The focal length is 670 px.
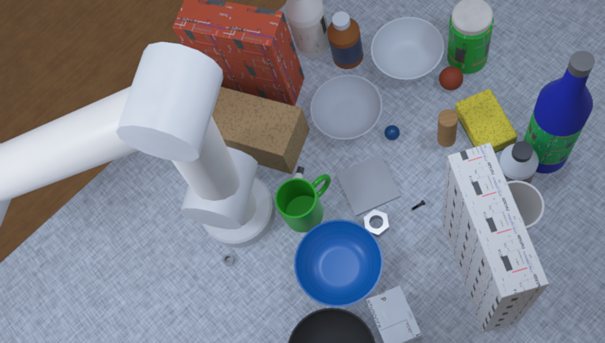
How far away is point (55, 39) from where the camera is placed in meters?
2.610

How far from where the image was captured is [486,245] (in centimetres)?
81.3

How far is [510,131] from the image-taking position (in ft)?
3.684

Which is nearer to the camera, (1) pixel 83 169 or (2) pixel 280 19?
(1) pixel 83 169

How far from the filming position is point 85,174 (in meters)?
2.364

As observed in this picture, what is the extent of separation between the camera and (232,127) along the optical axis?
3.786 ft

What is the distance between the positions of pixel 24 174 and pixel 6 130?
1.789 meters

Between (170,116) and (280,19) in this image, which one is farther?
(280,19)

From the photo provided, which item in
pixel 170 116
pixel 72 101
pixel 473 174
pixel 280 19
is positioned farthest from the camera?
pixel 72 101

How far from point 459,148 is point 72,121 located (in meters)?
0.652

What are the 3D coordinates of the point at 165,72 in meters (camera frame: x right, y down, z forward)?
(-0.152, -0.110, 0.748)

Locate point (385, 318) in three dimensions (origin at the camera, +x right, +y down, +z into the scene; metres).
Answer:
(0.124, 0.218, 0.998)

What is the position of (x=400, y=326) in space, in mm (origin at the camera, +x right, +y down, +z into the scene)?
(145, 229, 990)

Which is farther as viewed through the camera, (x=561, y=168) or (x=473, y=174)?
(x=561, y=168)

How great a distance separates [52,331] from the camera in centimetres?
116.4

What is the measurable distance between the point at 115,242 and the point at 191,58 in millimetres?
557

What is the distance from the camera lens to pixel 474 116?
3.751 ft

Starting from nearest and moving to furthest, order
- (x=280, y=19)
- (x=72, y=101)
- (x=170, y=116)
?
1. (x=170, y=116)
2. (x=280, y=19)
3. (x=72, y=101)

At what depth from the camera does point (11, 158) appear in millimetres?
869

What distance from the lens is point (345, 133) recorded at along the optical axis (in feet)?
3.946

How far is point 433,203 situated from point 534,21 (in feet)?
1.307

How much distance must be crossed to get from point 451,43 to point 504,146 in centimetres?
19.7

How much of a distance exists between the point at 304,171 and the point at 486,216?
0.436 m
